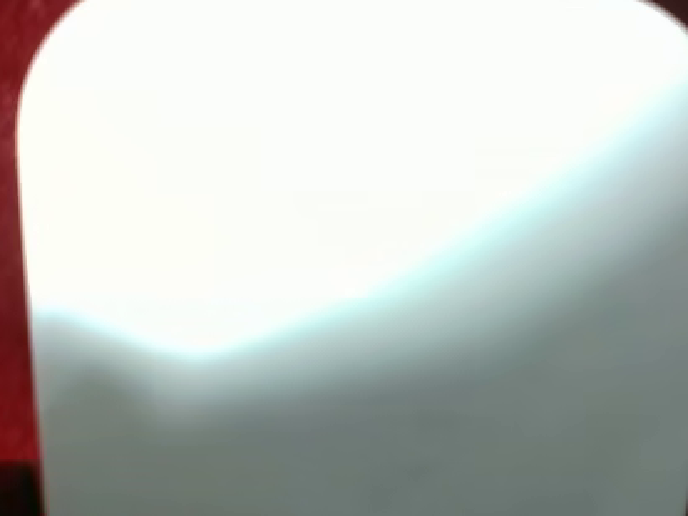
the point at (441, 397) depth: 91 mm
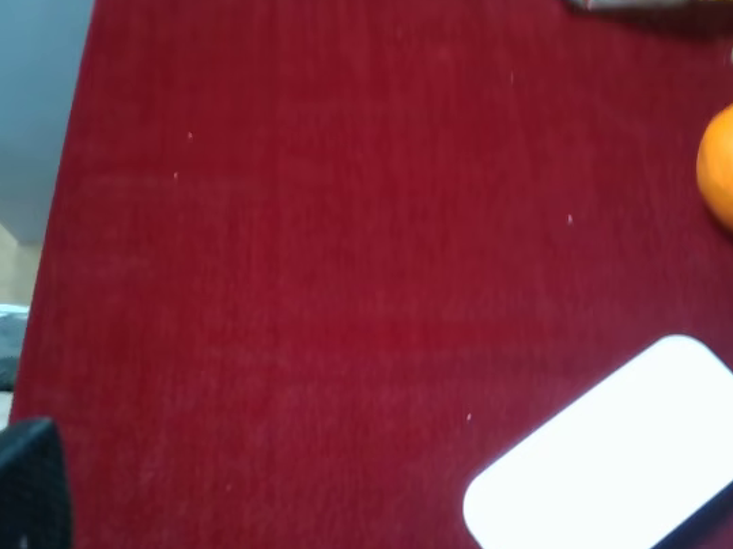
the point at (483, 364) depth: 388 mm
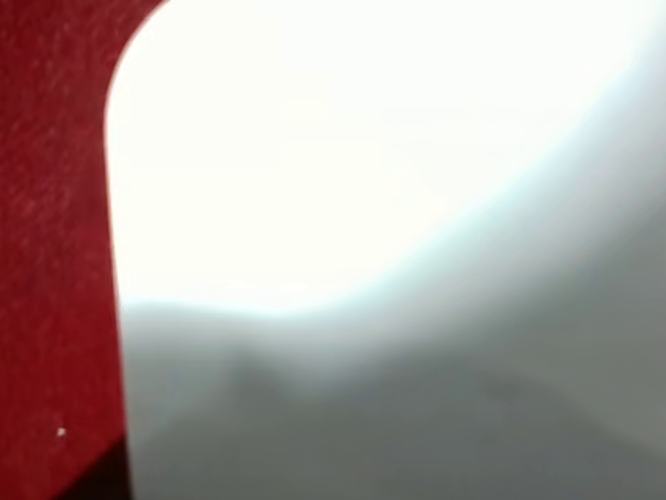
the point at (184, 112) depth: 79 mm
